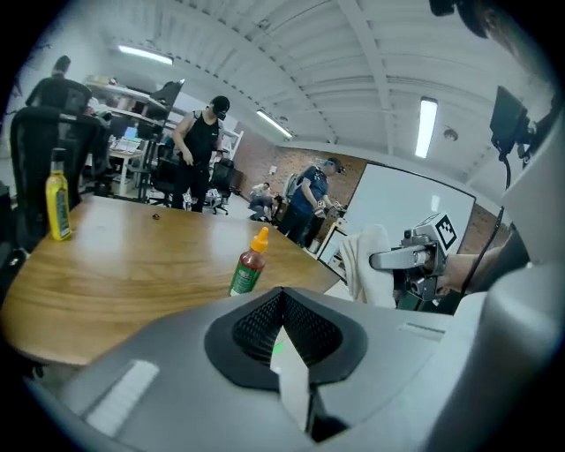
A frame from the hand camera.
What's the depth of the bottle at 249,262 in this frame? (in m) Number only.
0.24
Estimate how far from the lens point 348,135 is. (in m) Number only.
2.74
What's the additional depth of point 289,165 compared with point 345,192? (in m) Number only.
1.15
